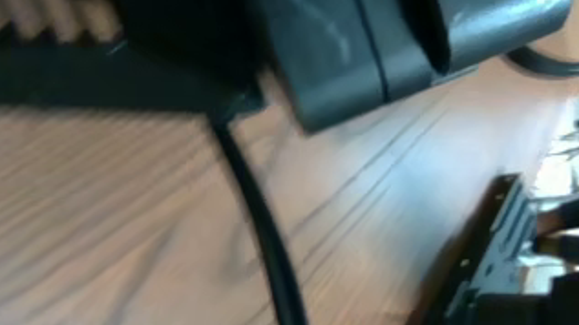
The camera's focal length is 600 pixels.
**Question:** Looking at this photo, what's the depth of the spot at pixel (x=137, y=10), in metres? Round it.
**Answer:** roughly 0.08 m

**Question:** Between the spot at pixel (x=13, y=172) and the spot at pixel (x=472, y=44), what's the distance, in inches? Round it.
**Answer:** roughly 9 in

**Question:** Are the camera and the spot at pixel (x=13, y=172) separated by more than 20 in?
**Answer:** no

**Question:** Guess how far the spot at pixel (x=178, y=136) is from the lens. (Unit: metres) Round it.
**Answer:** roughly 0.32 m

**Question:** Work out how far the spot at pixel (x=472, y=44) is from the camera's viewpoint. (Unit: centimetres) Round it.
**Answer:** roughly 6 cm

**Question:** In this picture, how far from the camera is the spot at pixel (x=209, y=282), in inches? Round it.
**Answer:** roughly 13 in

